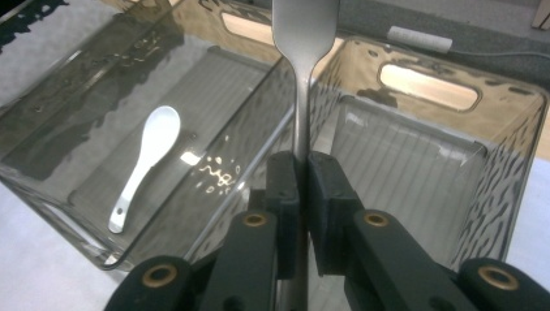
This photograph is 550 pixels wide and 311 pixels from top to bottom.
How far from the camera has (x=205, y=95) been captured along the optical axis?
0.338m

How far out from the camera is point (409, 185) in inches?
10.10

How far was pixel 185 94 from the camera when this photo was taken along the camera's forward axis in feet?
1.127

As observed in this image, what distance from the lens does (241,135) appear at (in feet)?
0.803

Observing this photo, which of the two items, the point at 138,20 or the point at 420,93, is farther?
the point at 138,20

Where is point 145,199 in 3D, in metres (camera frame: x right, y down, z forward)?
(-0.128, 0.044, 0.280)

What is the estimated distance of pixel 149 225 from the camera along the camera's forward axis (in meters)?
0.188

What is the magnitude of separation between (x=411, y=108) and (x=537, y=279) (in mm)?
168

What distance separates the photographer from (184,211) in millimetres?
217

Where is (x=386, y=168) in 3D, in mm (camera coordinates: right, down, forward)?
(105, 12, 267)

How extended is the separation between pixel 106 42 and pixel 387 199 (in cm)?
33.3

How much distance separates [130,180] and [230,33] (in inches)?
8.14

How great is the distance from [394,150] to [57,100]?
0.342m

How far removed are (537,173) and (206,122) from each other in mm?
321

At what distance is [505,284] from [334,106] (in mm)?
261

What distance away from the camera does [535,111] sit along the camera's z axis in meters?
0.206

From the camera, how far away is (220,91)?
33.9cm

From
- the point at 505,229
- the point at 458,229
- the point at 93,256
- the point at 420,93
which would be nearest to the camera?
the point at 505,229

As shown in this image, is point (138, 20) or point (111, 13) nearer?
point (138, 20)

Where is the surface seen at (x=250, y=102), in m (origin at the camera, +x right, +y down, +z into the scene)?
(-0.020, -0.044, 0.234)

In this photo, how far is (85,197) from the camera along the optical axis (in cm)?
29.1

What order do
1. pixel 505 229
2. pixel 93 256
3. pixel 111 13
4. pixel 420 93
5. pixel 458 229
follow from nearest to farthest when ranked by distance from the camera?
pixel 505 229, pixel 93 256, pixel 458 229, pixel 420 93, pixel 111 13
